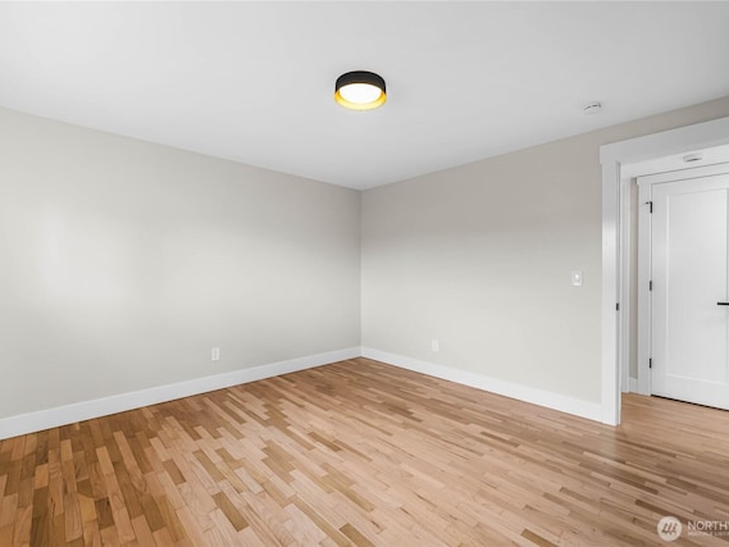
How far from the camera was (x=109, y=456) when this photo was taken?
228 centimetres

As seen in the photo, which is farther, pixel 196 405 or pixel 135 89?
pixel 196 405

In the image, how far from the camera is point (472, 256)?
377 centimetres

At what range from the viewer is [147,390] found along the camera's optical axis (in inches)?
125

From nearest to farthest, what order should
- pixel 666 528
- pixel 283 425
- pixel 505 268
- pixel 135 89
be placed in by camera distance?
pixel 666 528 < pixel 135 89 < pixel 283 425 < pixel 505 268

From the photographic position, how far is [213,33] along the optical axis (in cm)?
176

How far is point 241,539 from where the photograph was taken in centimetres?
157

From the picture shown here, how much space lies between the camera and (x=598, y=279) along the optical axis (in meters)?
2.87

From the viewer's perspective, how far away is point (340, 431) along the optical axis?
2676mm

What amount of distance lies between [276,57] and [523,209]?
2.65 m

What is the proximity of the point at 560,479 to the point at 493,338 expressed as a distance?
166 centimetres

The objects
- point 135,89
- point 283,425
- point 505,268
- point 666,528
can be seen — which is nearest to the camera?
point 666,528

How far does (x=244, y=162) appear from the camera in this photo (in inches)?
150

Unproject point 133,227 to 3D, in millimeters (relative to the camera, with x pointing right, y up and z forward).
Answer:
(-2172, 435, 3108)

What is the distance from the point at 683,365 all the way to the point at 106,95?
561 cm

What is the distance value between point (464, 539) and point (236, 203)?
362 cm

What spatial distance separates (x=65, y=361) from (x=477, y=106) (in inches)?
155

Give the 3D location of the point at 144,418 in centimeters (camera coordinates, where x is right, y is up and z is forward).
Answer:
(-194, -127, 290)

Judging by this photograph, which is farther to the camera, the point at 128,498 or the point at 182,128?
the point at 182,128

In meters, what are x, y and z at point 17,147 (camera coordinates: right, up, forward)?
(-2.73, 0.99, 2.60)

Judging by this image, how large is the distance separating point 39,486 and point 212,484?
103cm

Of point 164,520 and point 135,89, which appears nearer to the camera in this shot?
point 164,520

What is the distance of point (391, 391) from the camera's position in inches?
141
